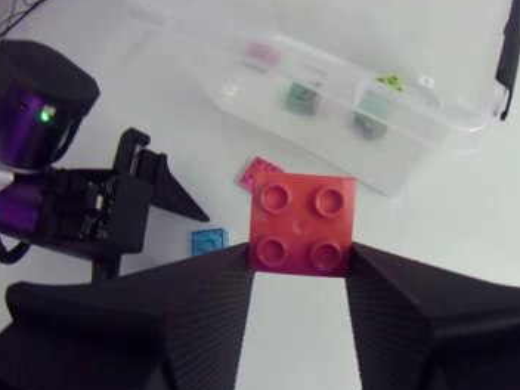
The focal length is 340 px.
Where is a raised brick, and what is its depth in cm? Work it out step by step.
Pixel: (305, 226)
Endpoints: (251, 221), (352, 228)
Apparent span = sqrt((352 - 251)^2 + (228 - 221)^2) = 101 px
Physical span ≈ 3.0 cm
Distance from the camera = focal length * physical span / apparent span = 340 * 3.0 / 101 = 10.1 cm
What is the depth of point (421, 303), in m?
0.048
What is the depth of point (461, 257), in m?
0.285
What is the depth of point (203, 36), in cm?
19.8
